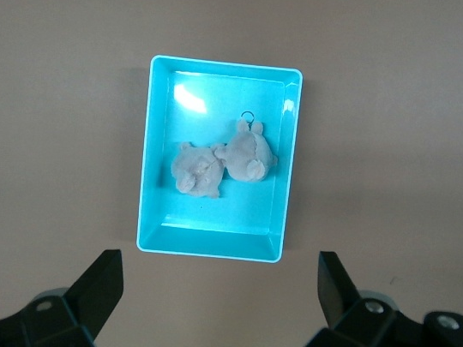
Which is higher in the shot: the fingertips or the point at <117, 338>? The fingertips.
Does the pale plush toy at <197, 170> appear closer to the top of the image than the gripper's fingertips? Yep.
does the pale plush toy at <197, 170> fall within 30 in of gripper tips Yep.
